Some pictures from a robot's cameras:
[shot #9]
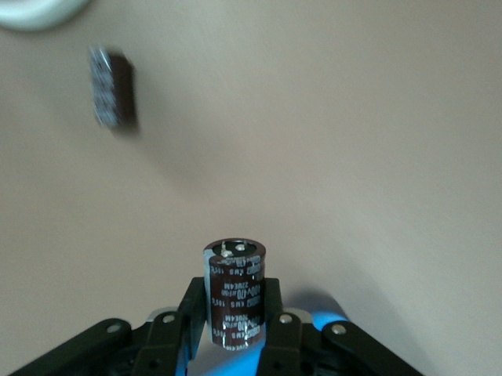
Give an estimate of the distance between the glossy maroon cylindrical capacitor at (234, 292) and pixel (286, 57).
Roughly 22.2 centimetres.
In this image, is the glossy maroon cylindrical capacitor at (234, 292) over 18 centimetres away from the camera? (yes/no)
No.
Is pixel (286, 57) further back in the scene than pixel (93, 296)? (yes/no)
No.
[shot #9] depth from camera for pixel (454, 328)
Roughly 31.8 centimetres.
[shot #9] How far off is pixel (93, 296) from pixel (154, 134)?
Roughly 18.6 centimetres.
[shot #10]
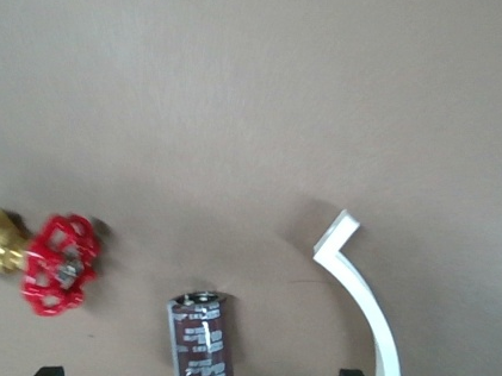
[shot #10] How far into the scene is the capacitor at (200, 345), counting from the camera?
Roughly 21.8 centimetres.
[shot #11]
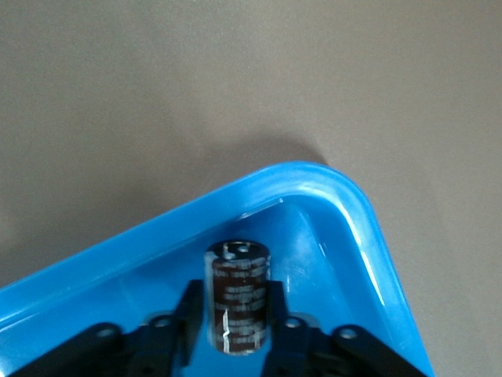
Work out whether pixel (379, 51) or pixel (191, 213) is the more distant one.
Pixel (379, 51).
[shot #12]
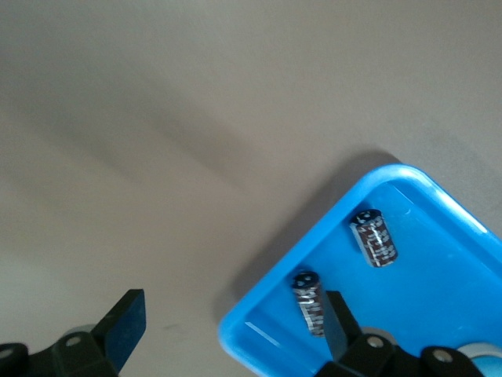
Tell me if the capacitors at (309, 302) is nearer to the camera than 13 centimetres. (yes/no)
No.
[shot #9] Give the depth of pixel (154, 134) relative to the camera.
Roughly 29.1 centimetres.
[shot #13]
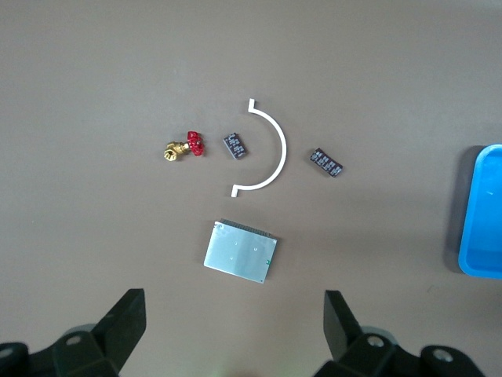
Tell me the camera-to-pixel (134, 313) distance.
Roughly 13.8 centimetres.
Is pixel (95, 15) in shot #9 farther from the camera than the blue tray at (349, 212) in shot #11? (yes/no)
Yes.
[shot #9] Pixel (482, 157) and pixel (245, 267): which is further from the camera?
Pixel (482, 157).
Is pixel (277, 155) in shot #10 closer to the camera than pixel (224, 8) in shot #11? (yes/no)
No.
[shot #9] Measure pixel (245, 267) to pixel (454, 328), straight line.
Roughly 30.6 centimetres.
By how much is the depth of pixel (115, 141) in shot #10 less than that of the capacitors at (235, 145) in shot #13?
36.0 centimetres.
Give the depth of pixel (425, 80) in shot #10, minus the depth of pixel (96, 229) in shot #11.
7.2 centimetres.
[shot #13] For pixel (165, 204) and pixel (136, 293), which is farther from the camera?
Pixel (165, 204).
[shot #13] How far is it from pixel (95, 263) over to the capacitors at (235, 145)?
Roughly 41.4 centimetres.
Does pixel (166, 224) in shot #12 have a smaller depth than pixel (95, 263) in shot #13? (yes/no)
Yes.
